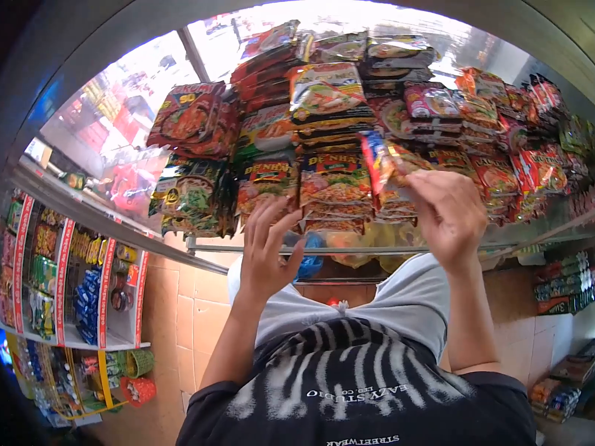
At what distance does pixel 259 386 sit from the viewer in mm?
274

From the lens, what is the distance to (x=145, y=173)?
129.4cm

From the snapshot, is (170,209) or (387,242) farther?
(387,242)

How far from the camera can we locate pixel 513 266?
3.103 ft

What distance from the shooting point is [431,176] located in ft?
0.757

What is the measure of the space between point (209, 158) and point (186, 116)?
0.100 meters

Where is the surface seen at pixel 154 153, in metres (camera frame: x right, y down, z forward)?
(-1.359, -0.629, 1.769)

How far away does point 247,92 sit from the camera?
0.439m

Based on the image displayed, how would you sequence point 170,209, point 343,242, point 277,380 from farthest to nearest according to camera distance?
point 343,242, point 170,209, point 277,380

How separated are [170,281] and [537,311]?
2.416 metres

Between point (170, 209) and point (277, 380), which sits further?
point (170, 209)

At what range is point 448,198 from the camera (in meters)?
0.204

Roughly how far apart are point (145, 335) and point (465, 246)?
5.440 feet

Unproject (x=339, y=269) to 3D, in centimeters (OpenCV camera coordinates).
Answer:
(24.5, 27.8, 132.1)

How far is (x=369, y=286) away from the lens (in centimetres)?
105.9

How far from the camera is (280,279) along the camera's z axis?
0.359 meters

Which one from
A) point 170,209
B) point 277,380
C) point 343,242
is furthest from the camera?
point 343,242

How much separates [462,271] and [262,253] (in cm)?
28.1

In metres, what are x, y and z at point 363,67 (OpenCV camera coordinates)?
(0.121, -0.312, 0.367)

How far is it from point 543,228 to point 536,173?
708 millimetres

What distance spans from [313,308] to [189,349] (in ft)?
3.386

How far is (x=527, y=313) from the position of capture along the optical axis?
0.822 m

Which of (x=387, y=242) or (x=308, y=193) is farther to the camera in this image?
(x=387, y=242)
